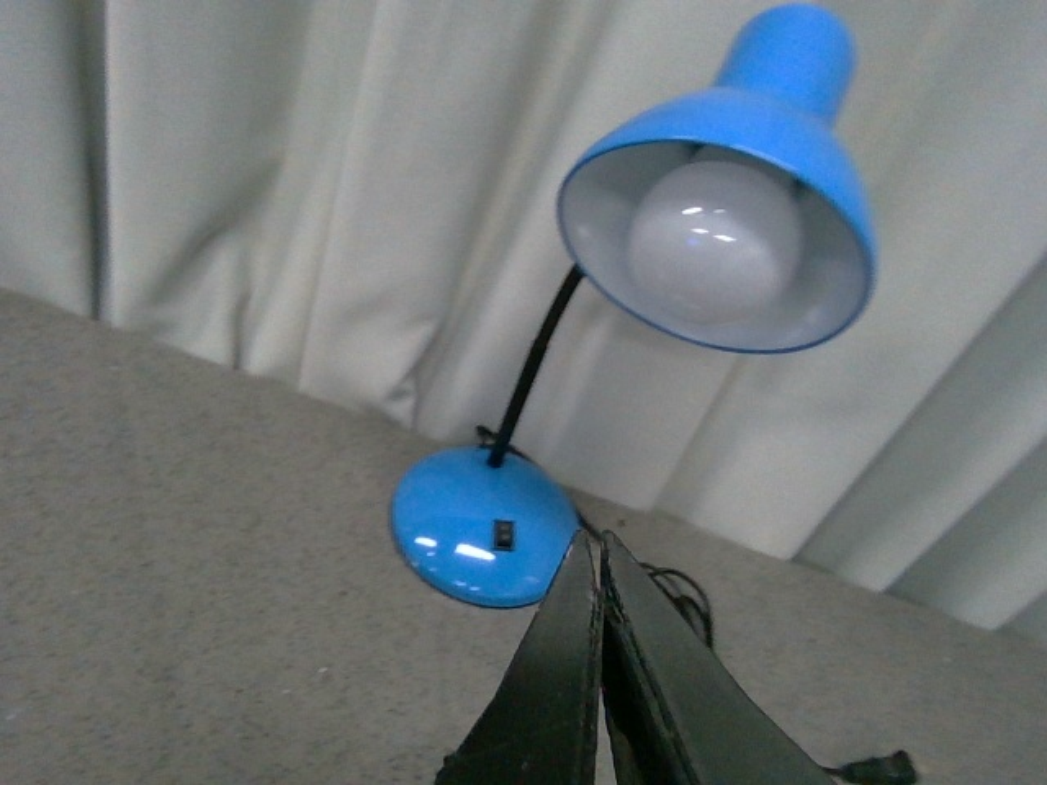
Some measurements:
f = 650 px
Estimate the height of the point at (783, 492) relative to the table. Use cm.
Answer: 6.2 centimetres
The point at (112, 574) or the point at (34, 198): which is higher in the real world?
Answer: the point at (34, 198)
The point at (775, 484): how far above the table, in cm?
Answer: 6.6 centimetres
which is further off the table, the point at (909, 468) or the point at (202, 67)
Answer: the point at (202, 67)
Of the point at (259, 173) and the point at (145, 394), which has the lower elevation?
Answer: the point at (145, 394)
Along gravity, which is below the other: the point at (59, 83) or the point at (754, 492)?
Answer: the point at (754, 492)
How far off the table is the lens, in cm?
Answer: 35.8 centimetres
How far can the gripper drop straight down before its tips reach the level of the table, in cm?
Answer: 28.6 centimetres
